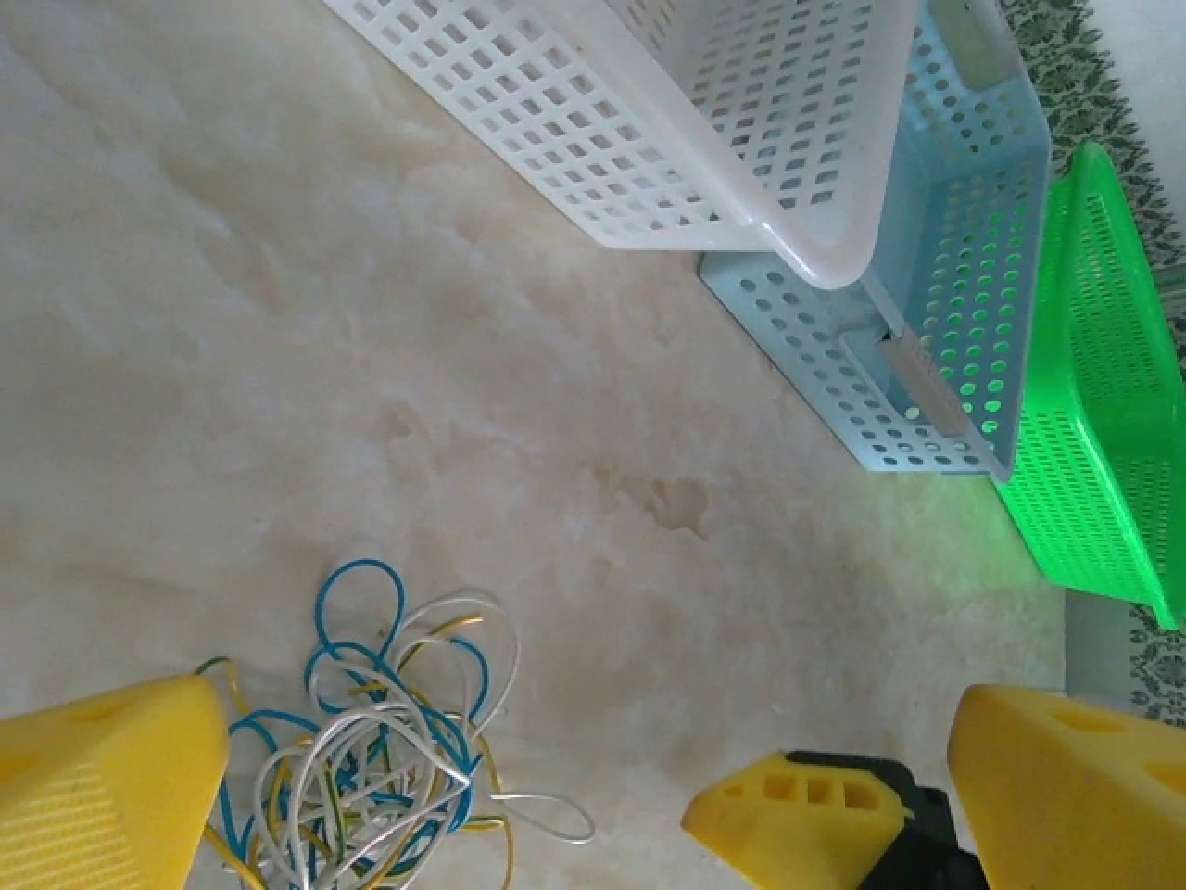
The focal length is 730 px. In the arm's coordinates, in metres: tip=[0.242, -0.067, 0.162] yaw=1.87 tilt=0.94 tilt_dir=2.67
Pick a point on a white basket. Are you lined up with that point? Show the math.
White basket: at (681, 125)
Spot straight below the gripper: (210, 634)
Error right in the picture ≈ 0.070 m
Error up in the picture ≈ 0.133 m
Picture right, in the arm's axes = (cos(yaw), sin(yaw)) = (cos(1.87), sin(1.87)) = (-0.295, 0.956)
Picture up, in the arm's axes = (-sin(yaw), cos(yaw)) = (-0.956, -0.295)
Move = error right × picture right + error up × picture up = 0.070 × (-0.295, 0.956) + 0.133 × (-0.956, -0.295) = (-0.148, 0.028) m
Goal = tip + move = (0.242, -0.067) + (-0.148, 0.028) = (0.094, -0.039) m
Length of the move = √((-0.148)² + 0.028²) = 0.151 m
Lined up (within 0.02 m)? 0.151 ≥ 0.02, so no
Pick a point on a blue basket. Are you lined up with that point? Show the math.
Blue basket: at (908, 356)
Spot straight below the gripper: (210, 634)
Error right in the picture ≈ 0.257 m
Error up in the picture ≈ 0.114 m
Picture right, in the arm's axes = (cos(yaw), sin(yaw)) = (cos(1.87), sin(1.87)) = (-0.295, 0.956)
Picture up, in the arm's axes = (-sin(yaw), cos(yaw)) = (-0.956, -0.295)
Move = error right × picture right + error up × picture up = 0.257 × (-0.295, 0.956) + 0.114 × (-0.956, -0.295) = (-0.185, 0.212) m
Goal = tip + move = (0.242, -0.067) + (-0.185, 0.212) = (0.057, 0.145) m
Length of the move = √((-0.185)² + 0.212²) = 0.281 m
Lined up (within 0.02 m)? 0.281 ≥ 0.02, so no
